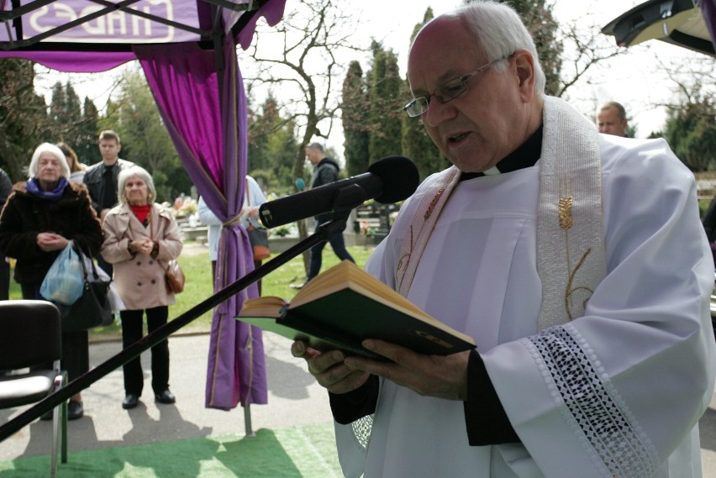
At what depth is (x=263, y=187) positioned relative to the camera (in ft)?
127

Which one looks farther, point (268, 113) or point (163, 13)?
point (268, 113)

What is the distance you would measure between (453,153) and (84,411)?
4401 millimetres

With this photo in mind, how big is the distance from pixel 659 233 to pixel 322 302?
735 millimetres

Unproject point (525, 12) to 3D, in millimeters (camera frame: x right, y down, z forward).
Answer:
(3205, -4338, 13000)

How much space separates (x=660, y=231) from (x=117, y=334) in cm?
692

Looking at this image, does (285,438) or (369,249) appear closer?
(285,438)

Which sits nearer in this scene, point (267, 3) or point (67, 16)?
point (267, 3)

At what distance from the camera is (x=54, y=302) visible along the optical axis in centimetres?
468

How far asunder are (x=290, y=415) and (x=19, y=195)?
2.49m

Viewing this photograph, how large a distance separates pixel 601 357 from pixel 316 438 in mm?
3340

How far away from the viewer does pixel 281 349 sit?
702 cm

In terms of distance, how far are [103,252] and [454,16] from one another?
4.11m

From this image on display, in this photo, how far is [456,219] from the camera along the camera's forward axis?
1800 mm

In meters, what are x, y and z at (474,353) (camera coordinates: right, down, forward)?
(0.24, 0.24, 1.42)

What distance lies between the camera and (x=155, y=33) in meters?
4.54

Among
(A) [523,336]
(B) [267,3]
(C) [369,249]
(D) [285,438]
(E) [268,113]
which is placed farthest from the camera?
(C) [369,249]

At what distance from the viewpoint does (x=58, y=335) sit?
12.7ft

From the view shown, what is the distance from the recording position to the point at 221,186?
14.9ft

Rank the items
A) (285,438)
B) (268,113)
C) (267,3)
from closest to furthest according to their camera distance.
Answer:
(267,3)
(285,438)
(268,113)

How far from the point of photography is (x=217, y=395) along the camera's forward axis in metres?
4.41

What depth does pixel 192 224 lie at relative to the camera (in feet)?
69.7

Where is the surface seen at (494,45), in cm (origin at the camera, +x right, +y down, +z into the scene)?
(33, -47, 164)
